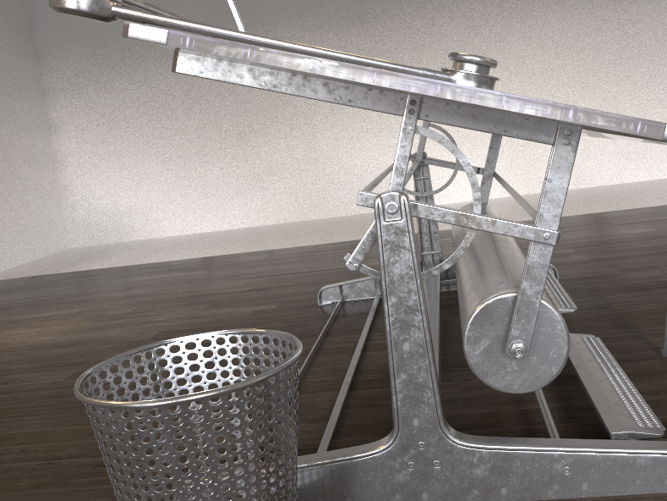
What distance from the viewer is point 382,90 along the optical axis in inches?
52.7

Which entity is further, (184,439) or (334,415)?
(334,415)

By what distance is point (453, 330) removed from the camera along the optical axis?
250cm

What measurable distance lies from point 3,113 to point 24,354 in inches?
145

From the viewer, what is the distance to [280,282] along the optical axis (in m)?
3.77

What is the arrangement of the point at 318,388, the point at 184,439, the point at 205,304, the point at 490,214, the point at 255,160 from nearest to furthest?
the point at 184,439 → the point at 318,388 → the point at 490,214 → the point at 205,304 → the point at 255,160

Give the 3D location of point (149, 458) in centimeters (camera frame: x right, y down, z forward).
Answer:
(-25, 29, 105)

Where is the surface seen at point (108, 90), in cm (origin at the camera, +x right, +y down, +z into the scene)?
(-198, -140, 655)

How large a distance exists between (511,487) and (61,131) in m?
6.17

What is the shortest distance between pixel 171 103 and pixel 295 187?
1310 mm

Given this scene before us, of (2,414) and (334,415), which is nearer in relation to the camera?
(334,415)

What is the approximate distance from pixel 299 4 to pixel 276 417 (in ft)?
18.3

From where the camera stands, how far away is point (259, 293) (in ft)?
11.7

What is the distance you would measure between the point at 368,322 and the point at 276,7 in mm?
4262

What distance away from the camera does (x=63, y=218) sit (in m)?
6.81

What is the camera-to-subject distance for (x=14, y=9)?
633 cm

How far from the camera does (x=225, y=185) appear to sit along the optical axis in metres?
6.55

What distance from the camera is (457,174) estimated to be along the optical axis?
625 cm

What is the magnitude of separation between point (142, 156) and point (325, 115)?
167cm

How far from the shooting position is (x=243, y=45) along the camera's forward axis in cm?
114

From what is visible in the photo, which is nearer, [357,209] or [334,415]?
[334,415]

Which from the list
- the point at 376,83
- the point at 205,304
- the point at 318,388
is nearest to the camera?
the point at 376,83

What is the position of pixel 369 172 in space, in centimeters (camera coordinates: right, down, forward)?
(31, -67, 635)
